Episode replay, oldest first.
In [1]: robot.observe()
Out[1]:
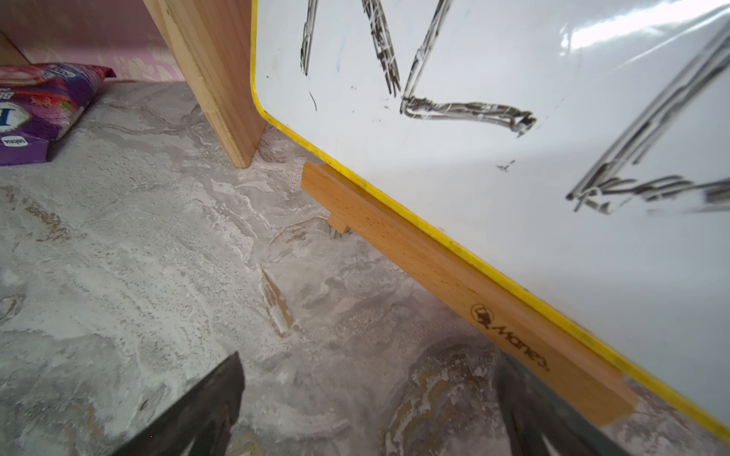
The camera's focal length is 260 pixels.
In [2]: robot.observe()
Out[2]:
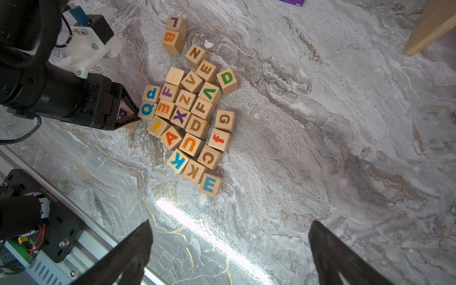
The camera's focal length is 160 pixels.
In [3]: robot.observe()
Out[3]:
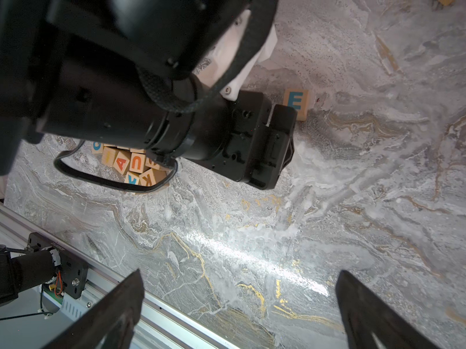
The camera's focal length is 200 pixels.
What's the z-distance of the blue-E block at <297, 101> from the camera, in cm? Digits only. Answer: 24
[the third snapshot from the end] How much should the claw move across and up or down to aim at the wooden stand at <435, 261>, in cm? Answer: 3 to the right, 1 up
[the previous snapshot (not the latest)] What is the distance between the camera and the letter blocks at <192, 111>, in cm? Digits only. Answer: 28
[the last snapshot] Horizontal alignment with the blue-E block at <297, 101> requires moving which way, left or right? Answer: right
